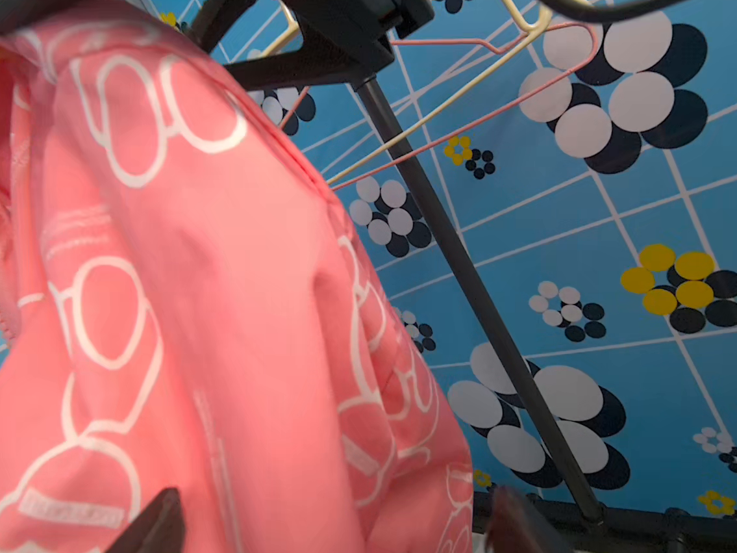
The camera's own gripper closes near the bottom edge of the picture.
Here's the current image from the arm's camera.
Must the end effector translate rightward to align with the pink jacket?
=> No
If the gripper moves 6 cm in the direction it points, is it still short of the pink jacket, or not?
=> No
